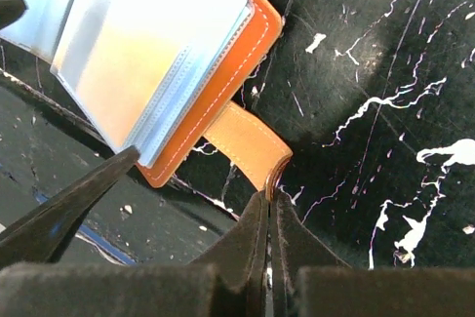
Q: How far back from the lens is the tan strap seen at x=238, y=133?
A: 156 millimeters.
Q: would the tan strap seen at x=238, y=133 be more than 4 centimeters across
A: No.
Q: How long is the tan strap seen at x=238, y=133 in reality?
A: 35 millimeters.
